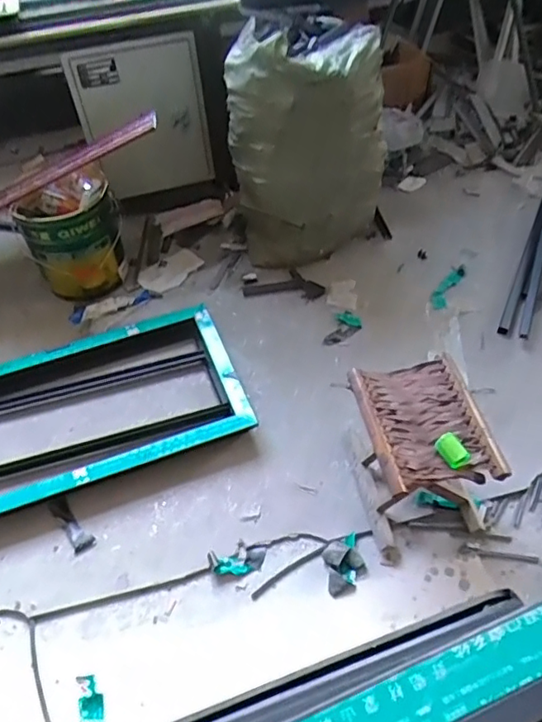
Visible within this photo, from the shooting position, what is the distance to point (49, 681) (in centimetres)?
116.9

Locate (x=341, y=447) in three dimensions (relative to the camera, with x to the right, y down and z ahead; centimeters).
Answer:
(18.5, 22.6, 151.3)

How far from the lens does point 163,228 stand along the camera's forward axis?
2.172 meters

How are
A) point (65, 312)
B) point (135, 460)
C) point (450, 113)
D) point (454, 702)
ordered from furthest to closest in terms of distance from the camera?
1. point (450, 113)
2. point (65, 312)
3. point (135, 460)
4. point (454, 702)

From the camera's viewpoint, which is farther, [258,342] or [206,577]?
[258,342]

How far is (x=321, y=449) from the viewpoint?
1521mm

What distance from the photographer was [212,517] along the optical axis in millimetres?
1402

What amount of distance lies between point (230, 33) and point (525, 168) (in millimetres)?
1197

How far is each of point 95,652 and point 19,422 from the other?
27.00 inches

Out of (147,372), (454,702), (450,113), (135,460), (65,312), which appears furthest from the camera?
(450,113)

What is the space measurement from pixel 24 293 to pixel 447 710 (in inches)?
77.50

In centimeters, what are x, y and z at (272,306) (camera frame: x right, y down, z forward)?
(0.4, -17.5, 186.9)

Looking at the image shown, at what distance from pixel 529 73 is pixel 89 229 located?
68.69 inches

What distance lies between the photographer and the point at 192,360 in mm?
1717

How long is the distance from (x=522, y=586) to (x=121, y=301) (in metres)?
1.415

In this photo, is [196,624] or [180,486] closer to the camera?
[196,624]

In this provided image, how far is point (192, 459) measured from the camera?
1.489 metres

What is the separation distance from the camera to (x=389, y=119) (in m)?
2.214

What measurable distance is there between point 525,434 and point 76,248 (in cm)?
139.2

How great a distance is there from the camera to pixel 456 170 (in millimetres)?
2208

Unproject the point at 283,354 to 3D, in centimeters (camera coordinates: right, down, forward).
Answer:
(3.8, -1.9, 173.5)

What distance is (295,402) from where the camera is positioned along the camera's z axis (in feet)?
5.367

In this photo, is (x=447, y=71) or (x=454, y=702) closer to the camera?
(x=454, y=702)
